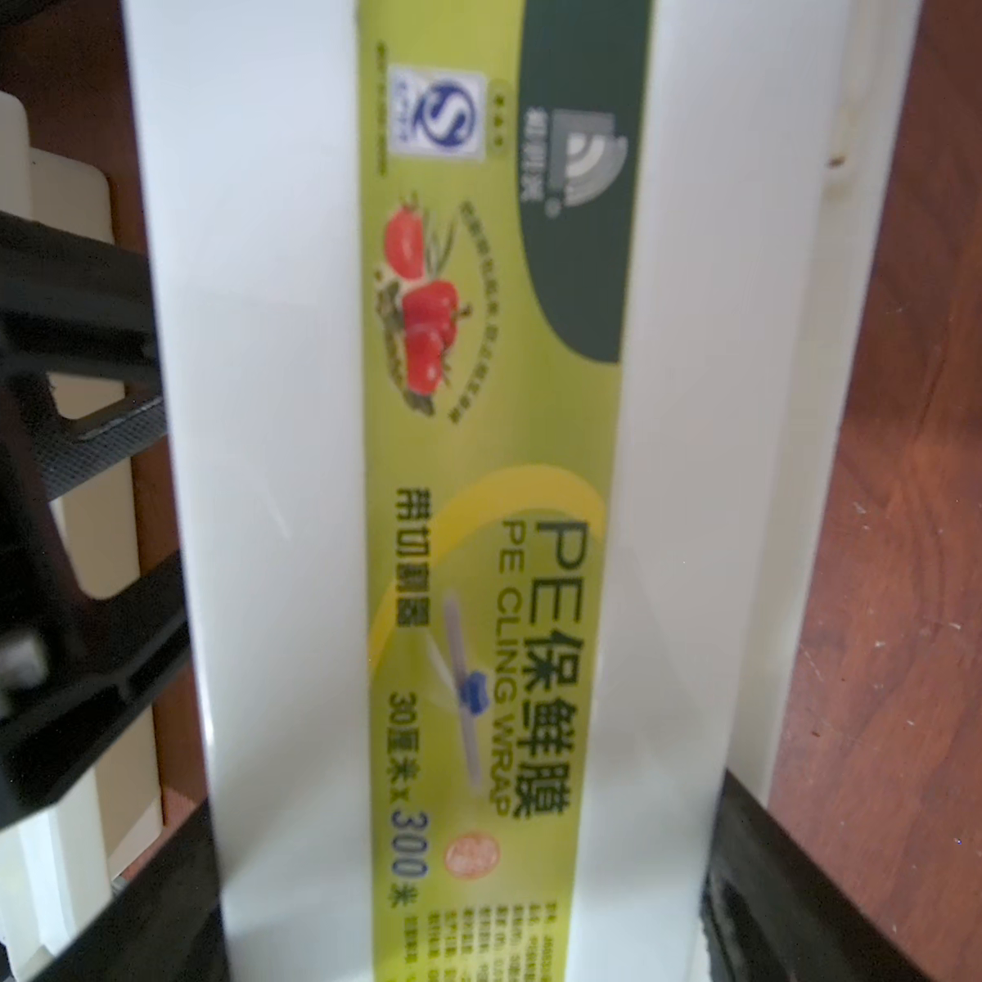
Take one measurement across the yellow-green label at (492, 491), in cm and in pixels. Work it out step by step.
Real span ≈ 2.8 cm
Opposite edges: (367, 491), (608, 491)
Span in pixels = 608 - 367 = 241 px
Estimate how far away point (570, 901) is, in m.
0.080
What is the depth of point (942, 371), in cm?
13.4
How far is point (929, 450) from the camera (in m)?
0.138
